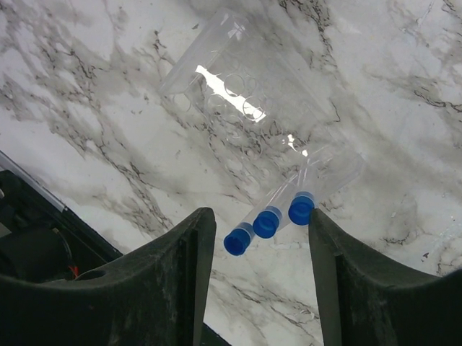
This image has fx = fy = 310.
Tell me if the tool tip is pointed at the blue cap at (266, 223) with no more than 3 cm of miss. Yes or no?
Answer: yes
